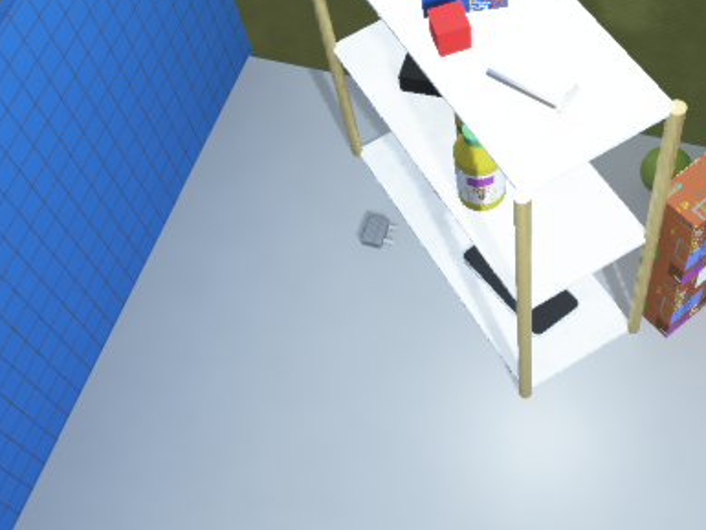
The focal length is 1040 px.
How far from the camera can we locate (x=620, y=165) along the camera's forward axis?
1.43 metres

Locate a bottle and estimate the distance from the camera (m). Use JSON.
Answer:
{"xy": [477, 175], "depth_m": 1.086}

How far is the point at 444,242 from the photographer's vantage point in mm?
1404

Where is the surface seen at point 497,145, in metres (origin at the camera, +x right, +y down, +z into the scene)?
(0.128, -0.105, 0.913)

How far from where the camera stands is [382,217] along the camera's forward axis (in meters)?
1.43

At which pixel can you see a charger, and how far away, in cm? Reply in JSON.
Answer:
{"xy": [376, 231], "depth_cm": 141.6}

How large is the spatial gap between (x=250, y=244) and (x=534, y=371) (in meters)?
0.43

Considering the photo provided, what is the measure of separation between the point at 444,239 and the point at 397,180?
0.390 feet

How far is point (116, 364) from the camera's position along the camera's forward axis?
1.40m

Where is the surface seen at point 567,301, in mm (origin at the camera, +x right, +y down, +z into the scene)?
(275, 47, 1327)

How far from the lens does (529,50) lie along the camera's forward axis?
957mm

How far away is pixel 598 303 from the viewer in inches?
52.31

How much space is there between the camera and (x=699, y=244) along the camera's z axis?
1107mm

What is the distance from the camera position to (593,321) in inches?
51.89
